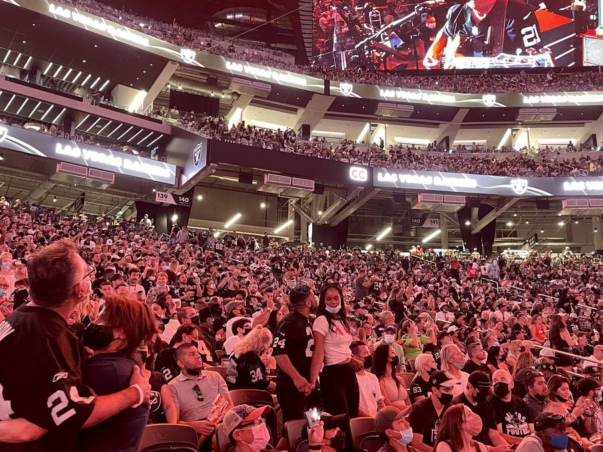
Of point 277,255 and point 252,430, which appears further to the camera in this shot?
point 277,255

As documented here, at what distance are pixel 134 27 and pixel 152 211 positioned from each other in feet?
29.5

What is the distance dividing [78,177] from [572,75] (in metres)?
30.3

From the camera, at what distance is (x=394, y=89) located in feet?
113

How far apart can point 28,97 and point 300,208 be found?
47.7 ft

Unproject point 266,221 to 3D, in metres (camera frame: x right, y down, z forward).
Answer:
(-2.06, -0.25, 34.72)

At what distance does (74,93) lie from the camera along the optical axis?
28740mm

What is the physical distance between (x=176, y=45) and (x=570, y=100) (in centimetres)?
2310

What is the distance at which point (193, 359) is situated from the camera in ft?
15.4

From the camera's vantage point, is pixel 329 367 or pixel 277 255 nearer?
pixel 329 367

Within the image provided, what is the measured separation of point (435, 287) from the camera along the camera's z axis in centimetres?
1874

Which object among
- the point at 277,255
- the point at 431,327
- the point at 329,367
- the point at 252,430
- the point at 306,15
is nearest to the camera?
the point at 252,430

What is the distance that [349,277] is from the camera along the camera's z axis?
789 inches

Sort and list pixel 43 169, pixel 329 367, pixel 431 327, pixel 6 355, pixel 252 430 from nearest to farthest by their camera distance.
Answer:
1. pixel 6 355
2. pixel 252 430
3. pixel 329 367
4. pixel 431 327
5. pixel 43 169

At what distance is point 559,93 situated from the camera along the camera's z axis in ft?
113

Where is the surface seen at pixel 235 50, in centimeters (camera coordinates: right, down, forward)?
(-377, -1005, 3351)

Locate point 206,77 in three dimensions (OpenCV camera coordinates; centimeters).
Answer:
(-526, -825, 3263)

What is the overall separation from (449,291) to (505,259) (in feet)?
40.0

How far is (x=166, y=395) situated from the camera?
4469mm

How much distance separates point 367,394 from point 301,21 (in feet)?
121

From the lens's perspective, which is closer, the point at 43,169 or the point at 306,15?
the point at 43,169

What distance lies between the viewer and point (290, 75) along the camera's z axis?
32648 mm

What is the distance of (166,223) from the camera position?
2884 cm
